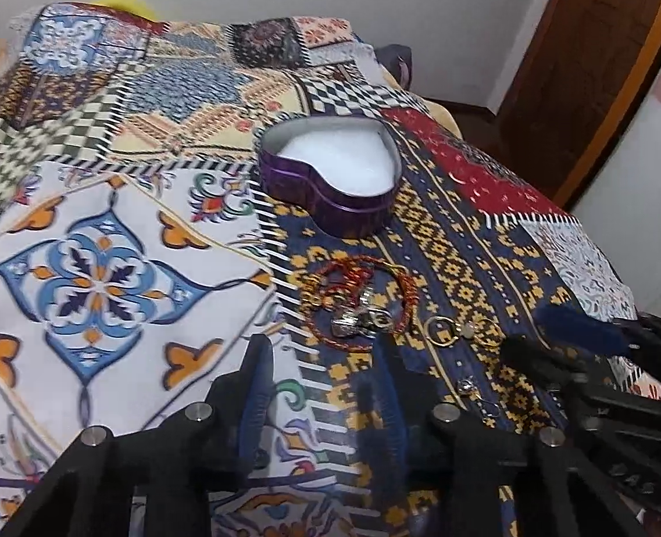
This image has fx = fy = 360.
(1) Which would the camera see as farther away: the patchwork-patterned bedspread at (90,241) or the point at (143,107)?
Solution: the point at (143,107)
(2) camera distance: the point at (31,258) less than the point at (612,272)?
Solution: yes
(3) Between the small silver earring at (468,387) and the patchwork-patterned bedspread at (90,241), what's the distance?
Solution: 21.5 centimetres
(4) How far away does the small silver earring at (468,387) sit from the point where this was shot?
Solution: 16.6 centimetres
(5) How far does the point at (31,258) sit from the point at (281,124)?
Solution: 18.9 centimetres
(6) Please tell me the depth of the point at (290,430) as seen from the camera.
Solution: 14.1 centimetres
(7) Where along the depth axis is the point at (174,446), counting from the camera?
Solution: 6.5 centimetres
